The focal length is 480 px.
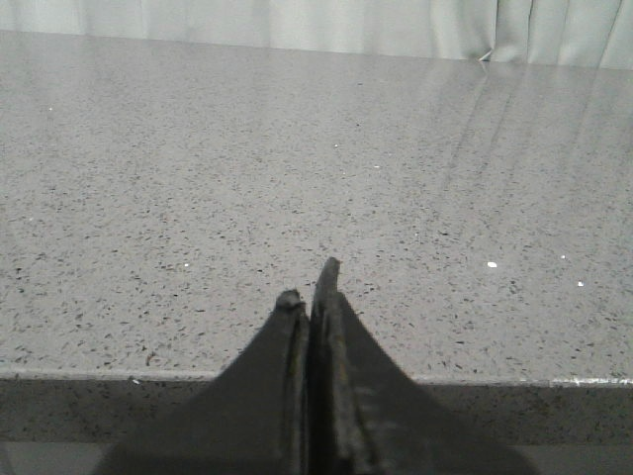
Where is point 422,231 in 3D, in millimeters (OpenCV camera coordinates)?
(63, 9, 289)

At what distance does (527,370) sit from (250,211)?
173mm

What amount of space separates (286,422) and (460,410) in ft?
0.49

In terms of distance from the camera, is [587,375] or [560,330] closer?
[587,375]

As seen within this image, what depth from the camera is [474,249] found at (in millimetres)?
274

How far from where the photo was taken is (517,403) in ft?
0.64

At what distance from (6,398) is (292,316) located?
5.58 inches

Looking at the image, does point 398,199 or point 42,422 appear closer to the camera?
point 42,422

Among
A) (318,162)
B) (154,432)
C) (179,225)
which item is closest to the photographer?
(154,432)

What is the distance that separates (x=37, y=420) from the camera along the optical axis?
185 mm

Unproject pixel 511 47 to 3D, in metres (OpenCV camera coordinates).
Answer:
(0.301, -0.259, 0.756)

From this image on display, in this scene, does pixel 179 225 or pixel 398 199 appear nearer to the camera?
pixel 179 225

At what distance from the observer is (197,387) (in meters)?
0.18

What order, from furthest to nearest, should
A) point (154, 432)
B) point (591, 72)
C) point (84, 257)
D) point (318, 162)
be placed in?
point (591, 72) > point (318, 162) > point (84, 257) > point (154, 432)

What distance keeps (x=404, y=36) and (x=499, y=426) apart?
65.7cm

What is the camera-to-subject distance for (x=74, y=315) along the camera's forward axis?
20.8cm

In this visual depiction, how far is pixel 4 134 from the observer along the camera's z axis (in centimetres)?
37.6

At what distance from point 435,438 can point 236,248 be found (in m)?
0.20

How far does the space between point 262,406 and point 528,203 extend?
0.30 metres

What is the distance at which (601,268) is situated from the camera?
0.875 ft

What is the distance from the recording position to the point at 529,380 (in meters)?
0.19

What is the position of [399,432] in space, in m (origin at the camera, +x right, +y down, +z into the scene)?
(0.011, 0.028, 0.064)

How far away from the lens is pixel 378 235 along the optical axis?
0.924 feet
